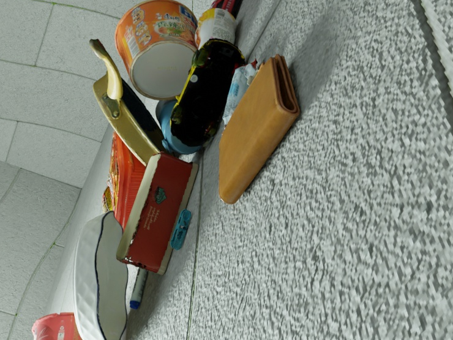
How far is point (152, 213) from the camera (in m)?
0.787
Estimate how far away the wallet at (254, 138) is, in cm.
58.2
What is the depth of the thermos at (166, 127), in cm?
91.2
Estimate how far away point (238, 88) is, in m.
0.675
